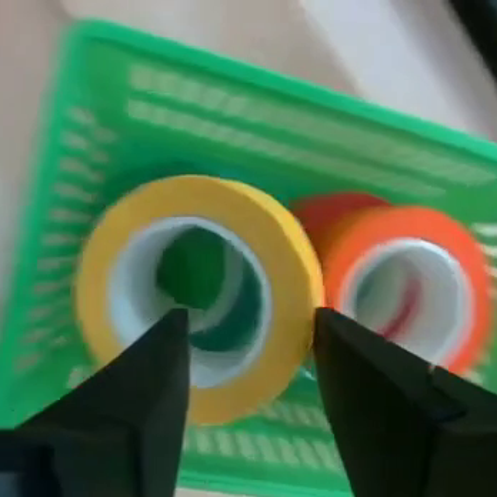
<question>Making a two-panel strip of the yellow tape roll seen at 197,292 and the orange roll seen at 413,286 arranged as they are in the photo, which panel goes on the right, the yellow tape roll seen at 197,292 or the orange roll seen at 413,286?</question>
<answer>the orange roll</answer>
<question>After releasing the orange roll seen at 413,286, which way in the camera image should the wrist move to get to the yellow tape roll seen at 197,292, right or left?</question>
<answer>left</answer>
